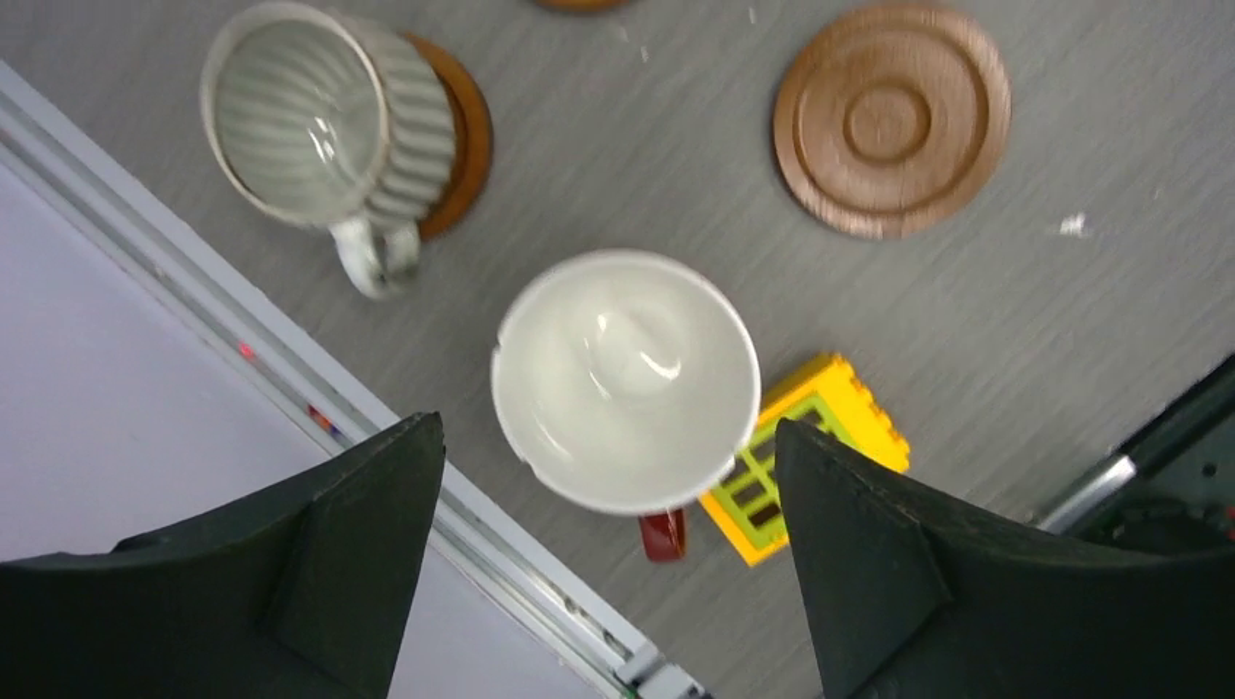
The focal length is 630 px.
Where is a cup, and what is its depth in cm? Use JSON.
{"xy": [624, 356], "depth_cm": 33.4}
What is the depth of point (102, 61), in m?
0.364
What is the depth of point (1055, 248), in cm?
31.0
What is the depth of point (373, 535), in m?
0.108
